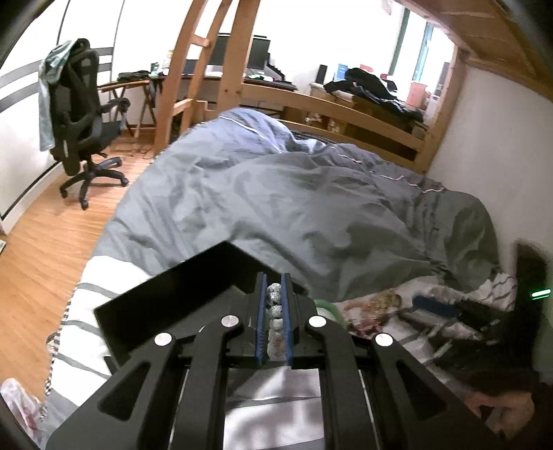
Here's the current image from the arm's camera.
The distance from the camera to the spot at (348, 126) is 96.0 cm.
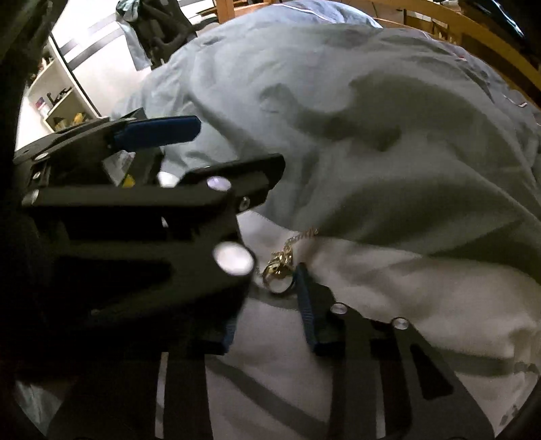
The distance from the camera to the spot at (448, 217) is 7.2 cm.
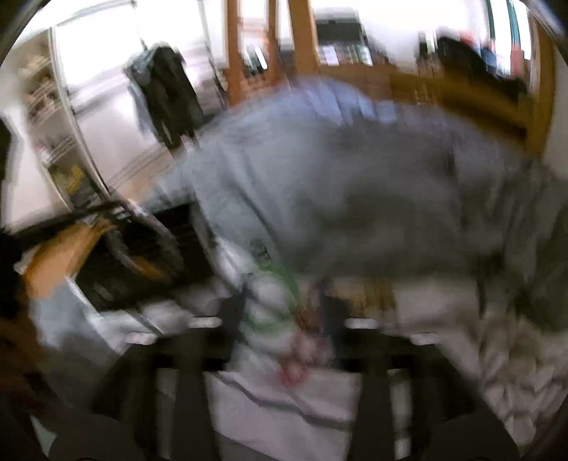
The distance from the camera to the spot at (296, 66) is 74.8 cm.
